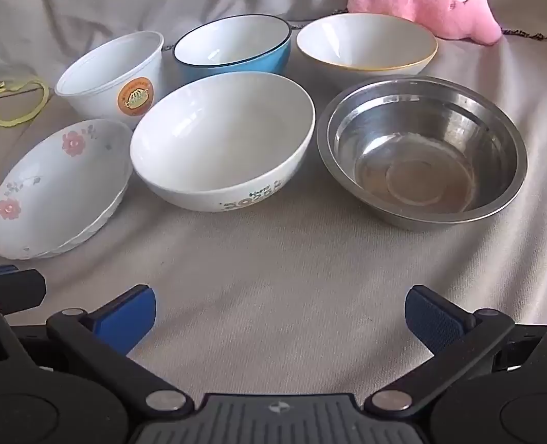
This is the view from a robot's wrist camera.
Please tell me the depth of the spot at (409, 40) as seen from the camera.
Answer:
Roughly 38.6cm
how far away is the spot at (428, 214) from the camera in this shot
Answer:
Roughly 23.9cm
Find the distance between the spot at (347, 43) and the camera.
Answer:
Roughly 41.8cm
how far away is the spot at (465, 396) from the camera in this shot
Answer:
Roughly 5.5cm
